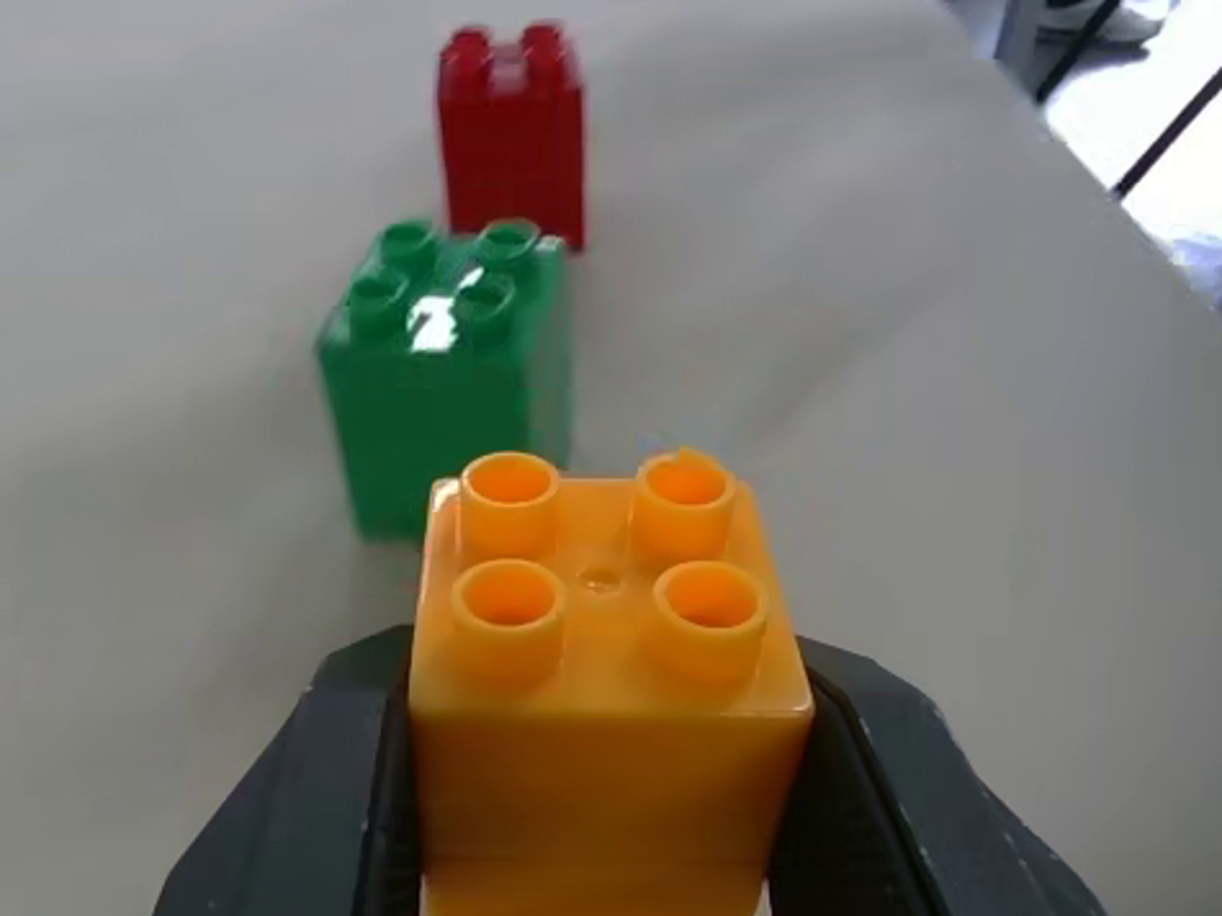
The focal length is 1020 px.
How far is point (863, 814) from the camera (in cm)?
7.0
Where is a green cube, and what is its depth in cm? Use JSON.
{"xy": [443, 348], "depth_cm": 14.9}
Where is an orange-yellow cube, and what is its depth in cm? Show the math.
Position in the image: (613, 696)
Opposite edges: (410, 708), (811, 708)
Apparent size = 811 - 410 = 401 px
Physical size ≈ 3.1 cm
Depth = focal length · physical size / apparent size = 1020 · 3.1 / 401 = 7.9 cm
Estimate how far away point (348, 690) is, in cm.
8.0
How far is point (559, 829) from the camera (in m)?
0.09
